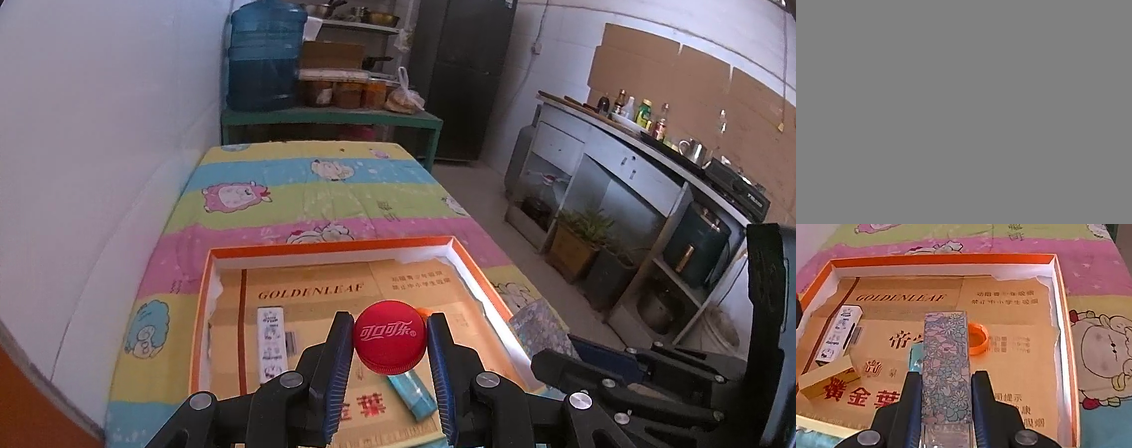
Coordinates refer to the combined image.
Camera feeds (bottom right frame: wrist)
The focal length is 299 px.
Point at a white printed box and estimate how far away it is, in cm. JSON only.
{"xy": [838, 336], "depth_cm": 30.0}
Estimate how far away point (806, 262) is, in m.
0.49
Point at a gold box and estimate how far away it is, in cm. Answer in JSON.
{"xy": [829, 382], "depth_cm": 26.1}
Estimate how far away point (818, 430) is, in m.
0.23
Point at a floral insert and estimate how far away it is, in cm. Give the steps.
Location: (947, 372)
Edges: (923, 367), (969, 367)
Span in pixels = 969 - 923 = 46 px
True span ≈ 1.9 cm
Distance from the camera = focal length · true span / span in pixels = 299 · 1.9 / 46 = 12.3 cm
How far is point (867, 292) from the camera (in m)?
0.38
